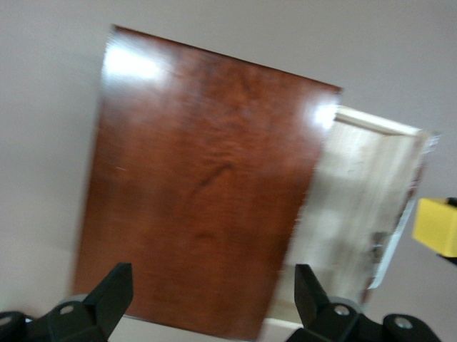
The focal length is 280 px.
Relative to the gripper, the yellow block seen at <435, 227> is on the right.
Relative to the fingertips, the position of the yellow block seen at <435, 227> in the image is higher.
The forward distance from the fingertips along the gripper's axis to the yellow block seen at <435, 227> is 9 centimetres.
